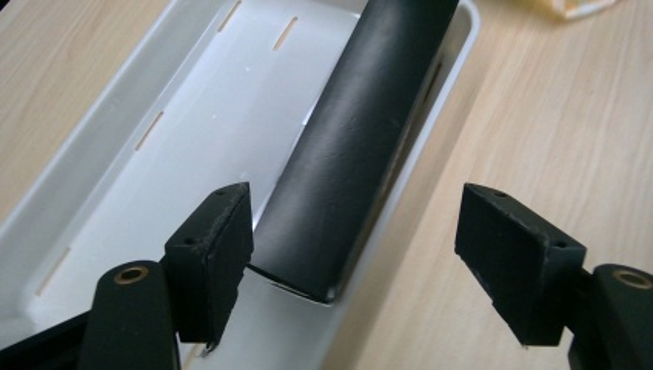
Q: Estimate how far the white tray near 154,154 lies from the black case near 354,145 in the physical scene. In cm, please. Number only.
A: 16.3
Q: Estimate how far the surface at 482,275 lies from the surface at 488,156 in the physical scene. In cm, please. Number only.
A: 14.5
Q: Estimate how far the surface at 279,353 lies from the surface at 231,207 in the physical scene. In cm, please. Number only.
A: 14.4
Q: Estimate how far the surface at 140,121 lies from the surface at 76,253 in the physical scene. In cm, please. Number only.
A: 10.5
Q: How far is the black case near 354,145 from me, looking through this camera? In cm, please. Number only.
A: 16.5
